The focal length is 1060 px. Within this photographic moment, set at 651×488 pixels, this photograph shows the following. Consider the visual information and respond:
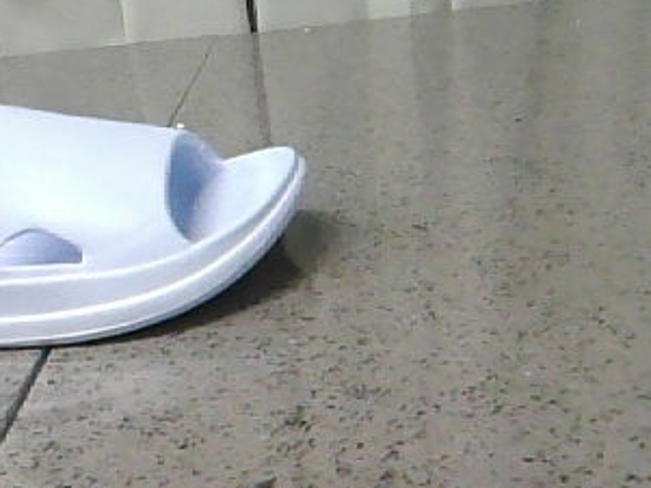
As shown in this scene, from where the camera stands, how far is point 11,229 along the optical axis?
34.0 centimetres

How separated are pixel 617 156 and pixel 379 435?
216 millimetres

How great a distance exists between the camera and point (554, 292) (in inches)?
13.65

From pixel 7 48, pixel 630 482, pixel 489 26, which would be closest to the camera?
pixel 630 482

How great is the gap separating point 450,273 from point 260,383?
88 millimetres

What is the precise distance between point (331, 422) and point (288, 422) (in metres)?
0.012

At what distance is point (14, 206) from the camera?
34.4 centimetres

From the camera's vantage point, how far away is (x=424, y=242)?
0.391 m

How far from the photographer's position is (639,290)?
0.343 m

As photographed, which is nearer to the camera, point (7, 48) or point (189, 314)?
point (189, 314)

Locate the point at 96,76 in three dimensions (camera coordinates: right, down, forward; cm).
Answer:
(-14.3, -10.4, 66.0)

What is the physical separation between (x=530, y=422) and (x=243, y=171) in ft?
0.540

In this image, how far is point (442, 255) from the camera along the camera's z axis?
1.246ft

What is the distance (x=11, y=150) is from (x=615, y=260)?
8.14 inches

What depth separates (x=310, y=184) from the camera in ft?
1.502

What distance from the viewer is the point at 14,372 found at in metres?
0.330

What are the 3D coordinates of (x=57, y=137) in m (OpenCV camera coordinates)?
(-0.095, -0.038, 0.374)

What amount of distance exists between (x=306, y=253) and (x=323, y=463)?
132 millimetres

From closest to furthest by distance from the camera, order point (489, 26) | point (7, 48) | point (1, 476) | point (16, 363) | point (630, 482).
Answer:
point (630, 482), point (1, 476), point (16, 363), point (489, 26), point (7, 48)

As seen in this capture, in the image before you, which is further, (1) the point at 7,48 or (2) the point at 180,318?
(1) the point at 7,48

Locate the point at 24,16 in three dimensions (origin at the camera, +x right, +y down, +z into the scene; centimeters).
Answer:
(-20.9, -15.8, 73.6)

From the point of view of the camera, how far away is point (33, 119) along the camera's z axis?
0.382m

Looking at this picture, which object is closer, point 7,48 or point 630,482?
point 630,482
